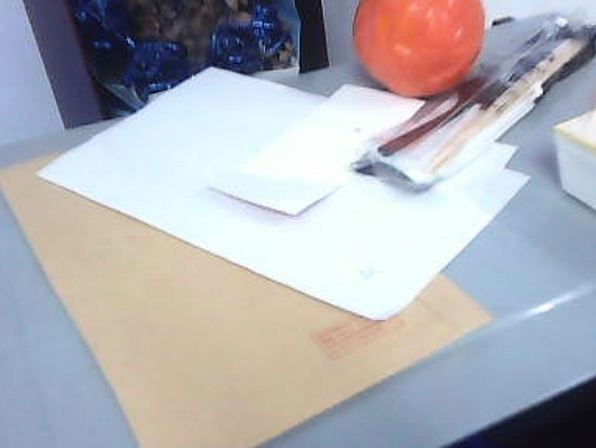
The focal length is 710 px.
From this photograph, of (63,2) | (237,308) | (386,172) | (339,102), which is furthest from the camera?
(63,2)

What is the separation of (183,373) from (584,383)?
0.151 meters

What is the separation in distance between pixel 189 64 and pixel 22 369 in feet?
1.200

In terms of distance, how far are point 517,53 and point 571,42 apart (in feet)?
0.152

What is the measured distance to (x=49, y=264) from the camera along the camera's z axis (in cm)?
32.4

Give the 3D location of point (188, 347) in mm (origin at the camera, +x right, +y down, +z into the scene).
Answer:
(-43, 49, 279)

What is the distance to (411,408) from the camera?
0.822 feet

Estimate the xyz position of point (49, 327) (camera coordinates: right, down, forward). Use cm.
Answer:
(-10.1, 4.2, 29.4)

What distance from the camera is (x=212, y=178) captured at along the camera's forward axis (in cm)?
37.1

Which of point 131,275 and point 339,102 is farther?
point 339,102

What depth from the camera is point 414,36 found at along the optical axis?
1.296 feet

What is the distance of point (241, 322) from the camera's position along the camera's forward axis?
28.8 cm

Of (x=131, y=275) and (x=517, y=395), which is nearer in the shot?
(x=517, y=395)

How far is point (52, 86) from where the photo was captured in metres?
0.636

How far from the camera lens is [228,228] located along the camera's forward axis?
0.337m

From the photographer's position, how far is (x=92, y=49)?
0.558 meters

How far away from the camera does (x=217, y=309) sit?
0.294 m

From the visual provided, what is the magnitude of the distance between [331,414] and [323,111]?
21.8cm

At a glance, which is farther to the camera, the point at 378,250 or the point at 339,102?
the point at 339,102

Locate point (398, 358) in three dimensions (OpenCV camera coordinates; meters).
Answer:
(0.039, 0.052, 0.268)

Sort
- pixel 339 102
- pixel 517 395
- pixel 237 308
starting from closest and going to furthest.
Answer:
pixel 517 395 → pixel 237 308 → pixel 339 102

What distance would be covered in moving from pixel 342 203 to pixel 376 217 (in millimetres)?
20

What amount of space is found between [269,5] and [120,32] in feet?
0.405
